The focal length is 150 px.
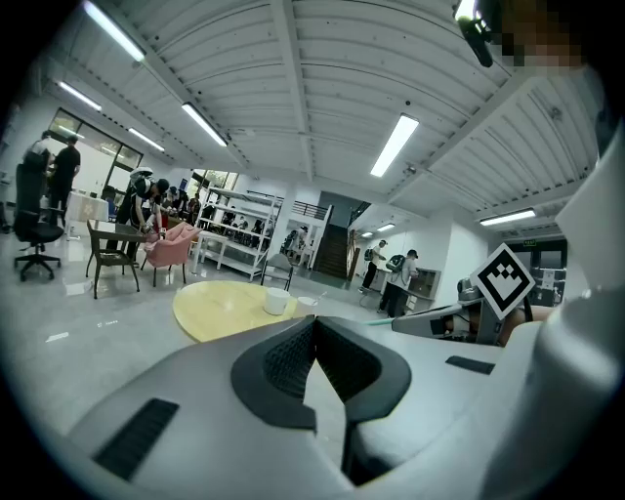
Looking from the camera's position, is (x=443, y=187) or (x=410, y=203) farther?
(x=410, y=203)

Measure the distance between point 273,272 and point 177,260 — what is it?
1677 millimetres

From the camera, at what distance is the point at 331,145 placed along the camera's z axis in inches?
94.10

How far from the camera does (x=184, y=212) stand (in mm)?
4903

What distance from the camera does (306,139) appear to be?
2169mm

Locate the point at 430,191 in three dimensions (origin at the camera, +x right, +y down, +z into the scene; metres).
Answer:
(2.585, -1.290, 2.660)

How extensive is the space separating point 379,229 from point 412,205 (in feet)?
4.981

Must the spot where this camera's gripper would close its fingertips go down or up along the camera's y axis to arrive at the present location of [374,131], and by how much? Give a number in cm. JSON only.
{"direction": "up", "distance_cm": 182.9}

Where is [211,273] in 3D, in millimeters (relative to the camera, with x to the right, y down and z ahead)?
(-2123, 503, 2686)

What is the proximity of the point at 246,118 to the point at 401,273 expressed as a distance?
174.01 inches

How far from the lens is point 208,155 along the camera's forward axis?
3.664 metres

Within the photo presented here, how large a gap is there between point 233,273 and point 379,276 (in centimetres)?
443.2

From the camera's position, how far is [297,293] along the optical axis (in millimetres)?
3293

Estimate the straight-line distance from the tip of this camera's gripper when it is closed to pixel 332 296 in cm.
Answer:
392.8

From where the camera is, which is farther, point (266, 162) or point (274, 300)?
point (266, 162)

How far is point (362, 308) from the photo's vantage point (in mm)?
3468

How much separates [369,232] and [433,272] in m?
2.692

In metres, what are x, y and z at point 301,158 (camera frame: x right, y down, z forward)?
(-0.295, -2.146, 3.142)

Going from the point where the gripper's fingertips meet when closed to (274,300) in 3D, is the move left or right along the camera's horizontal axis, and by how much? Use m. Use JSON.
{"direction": "left", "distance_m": 0.163}

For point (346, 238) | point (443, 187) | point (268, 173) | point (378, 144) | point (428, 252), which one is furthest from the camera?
point (346, 238)

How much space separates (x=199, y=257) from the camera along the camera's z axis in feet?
10.917

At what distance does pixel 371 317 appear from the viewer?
2911 mm

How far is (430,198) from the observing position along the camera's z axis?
2.899m

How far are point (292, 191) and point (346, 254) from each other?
2.626 metres

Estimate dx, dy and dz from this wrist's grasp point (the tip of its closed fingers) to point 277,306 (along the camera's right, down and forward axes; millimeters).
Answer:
(-154, 176, 457)

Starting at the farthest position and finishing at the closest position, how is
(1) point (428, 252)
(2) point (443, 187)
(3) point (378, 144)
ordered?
(1) point (428, 252)
(2) point (443, 187)
(3) point (378, 144)

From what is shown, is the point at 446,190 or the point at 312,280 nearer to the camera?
the point at 446,190
